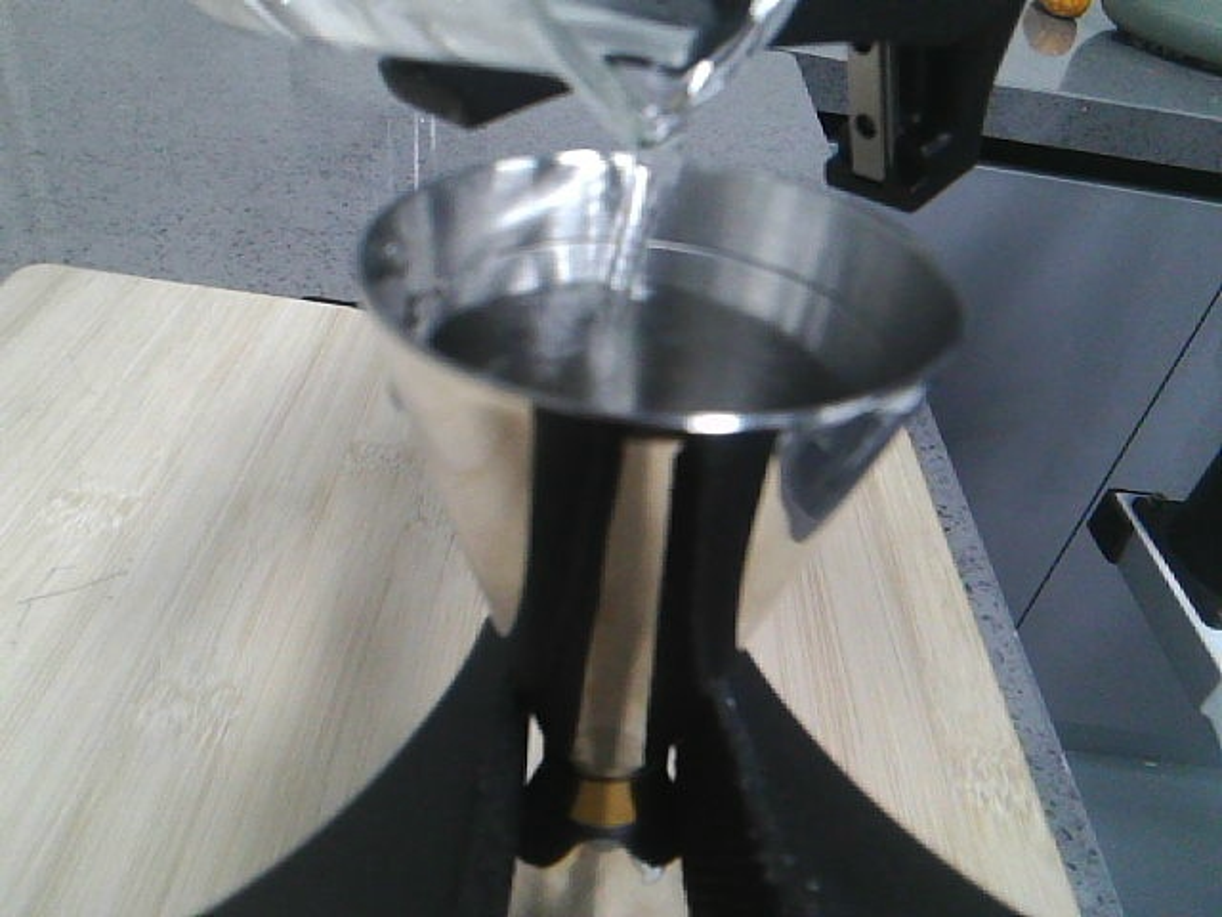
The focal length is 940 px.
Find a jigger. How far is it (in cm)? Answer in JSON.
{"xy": [642, 447], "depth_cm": 6.9}
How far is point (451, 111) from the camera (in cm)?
11.9
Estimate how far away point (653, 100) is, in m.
0.087
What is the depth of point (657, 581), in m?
0.079
